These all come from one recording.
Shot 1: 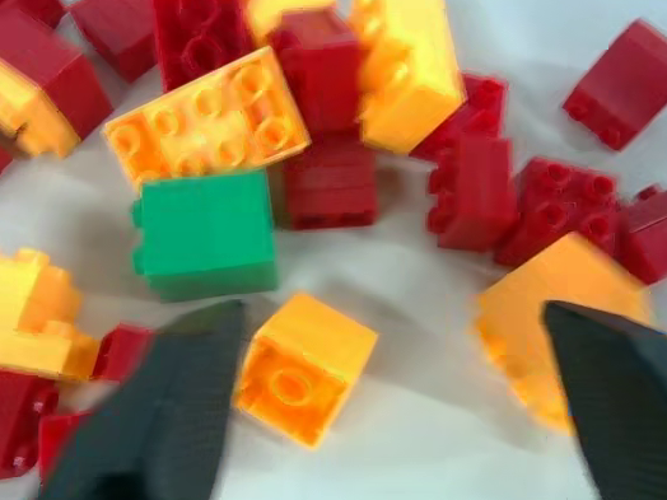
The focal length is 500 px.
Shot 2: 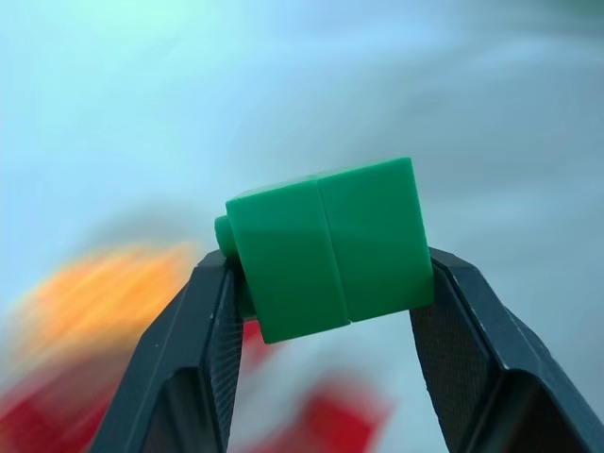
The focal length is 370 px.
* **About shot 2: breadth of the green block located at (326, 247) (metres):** 0.039
